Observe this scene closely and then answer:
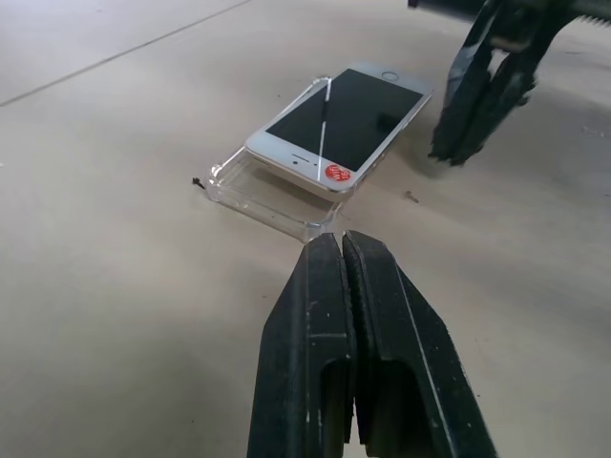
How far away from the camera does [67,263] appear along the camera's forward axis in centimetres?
13.9

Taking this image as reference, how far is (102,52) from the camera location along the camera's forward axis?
259mm

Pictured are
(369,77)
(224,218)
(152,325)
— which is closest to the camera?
(152,325)

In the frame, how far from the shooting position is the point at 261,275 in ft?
0.477

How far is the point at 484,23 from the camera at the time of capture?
0.531 ft

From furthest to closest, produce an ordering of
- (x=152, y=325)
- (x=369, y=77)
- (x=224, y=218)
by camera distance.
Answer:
(x=369, y=77) → (x=224, y=218) → (x=152, y=325)

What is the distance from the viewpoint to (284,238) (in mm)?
159

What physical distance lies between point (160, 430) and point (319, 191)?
0.105 m

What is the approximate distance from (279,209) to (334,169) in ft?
0.100

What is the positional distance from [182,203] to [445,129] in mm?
125

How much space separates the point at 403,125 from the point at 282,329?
0.532 ft

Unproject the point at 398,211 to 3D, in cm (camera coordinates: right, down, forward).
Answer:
(4.3, -0.9, 17.6)

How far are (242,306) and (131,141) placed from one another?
0.375 feet

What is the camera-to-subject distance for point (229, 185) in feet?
0.582

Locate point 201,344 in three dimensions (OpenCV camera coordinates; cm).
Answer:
(-3.4, 3.8, 12.2)

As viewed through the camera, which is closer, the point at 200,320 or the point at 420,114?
the point at 200,320

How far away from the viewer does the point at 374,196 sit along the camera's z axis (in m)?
0.182

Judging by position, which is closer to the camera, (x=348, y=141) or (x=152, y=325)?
(x=152, y=325)

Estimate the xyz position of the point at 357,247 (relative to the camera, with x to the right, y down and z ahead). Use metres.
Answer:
(0.011, 0.004, 0.082)

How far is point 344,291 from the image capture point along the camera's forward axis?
2.76 inches

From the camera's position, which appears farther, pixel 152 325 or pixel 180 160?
pixel 180 160

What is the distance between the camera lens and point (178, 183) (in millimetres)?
175

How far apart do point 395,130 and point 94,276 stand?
0.501 feet
